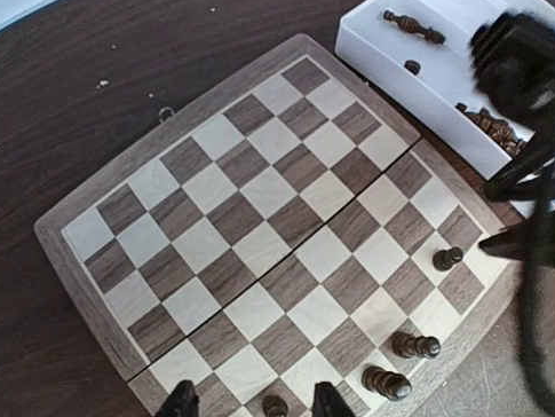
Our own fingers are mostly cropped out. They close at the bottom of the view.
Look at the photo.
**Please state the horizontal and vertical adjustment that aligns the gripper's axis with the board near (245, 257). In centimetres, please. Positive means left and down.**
(0.7, 5.7)

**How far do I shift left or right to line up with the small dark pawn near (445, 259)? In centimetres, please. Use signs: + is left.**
-13.3

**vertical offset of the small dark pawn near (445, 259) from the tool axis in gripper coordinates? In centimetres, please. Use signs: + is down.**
5.2

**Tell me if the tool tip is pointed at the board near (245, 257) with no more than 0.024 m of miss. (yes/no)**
No

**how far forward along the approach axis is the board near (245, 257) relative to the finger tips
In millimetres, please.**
159

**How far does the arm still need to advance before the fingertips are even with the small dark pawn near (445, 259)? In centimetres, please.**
14.4

